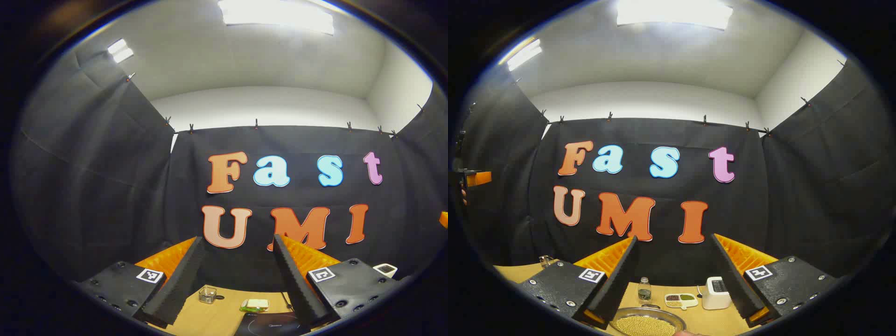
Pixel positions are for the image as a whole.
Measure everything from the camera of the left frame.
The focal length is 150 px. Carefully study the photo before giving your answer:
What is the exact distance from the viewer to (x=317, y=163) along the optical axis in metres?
0.86

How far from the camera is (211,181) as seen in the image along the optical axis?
104.0 cm

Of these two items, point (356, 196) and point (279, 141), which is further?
point (279, 141)

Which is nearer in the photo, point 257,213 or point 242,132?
point 257,213

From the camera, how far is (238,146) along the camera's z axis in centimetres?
111.0

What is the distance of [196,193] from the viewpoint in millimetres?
1036

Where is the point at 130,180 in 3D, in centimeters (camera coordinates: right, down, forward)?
(-57.3, 7.9, 78.2)

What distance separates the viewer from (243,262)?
725 mm

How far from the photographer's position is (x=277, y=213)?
0.80m

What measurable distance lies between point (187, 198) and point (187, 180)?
5.88 inches

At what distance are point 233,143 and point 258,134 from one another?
0.700ft

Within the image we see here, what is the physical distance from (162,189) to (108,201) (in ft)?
1.62

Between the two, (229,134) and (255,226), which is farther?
(229,134)

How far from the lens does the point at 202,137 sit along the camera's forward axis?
126.7 cm

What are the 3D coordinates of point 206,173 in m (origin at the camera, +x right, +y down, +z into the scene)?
(-0.132, 0.044, 1.084)

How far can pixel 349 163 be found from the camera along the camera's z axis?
78.1 cm

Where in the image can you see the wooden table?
(216, 317)

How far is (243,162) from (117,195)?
848 millimetres
